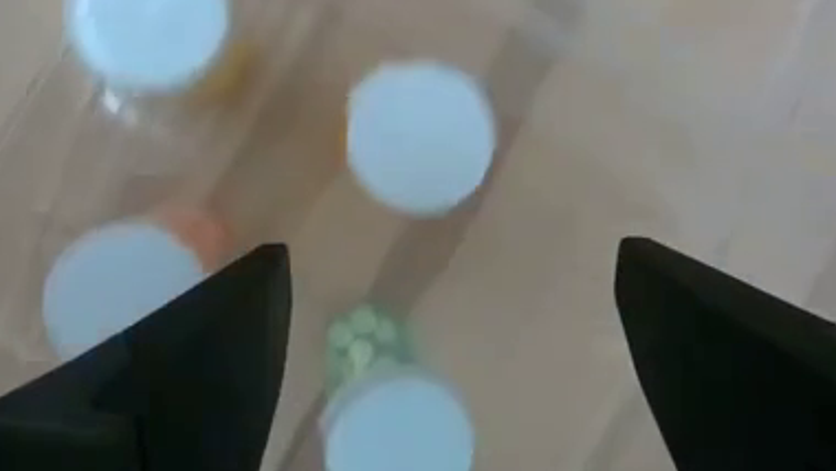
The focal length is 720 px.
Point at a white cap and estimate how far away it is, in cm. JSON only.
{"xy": [419, 141], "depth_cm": 12.6}
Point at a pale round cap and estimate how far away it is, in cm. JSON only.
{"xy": [126, 269], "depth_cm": 11.9}
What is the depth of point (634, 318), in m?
0.099
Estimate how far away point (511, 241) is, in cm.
19.6
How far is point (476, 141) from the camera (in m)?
0.127
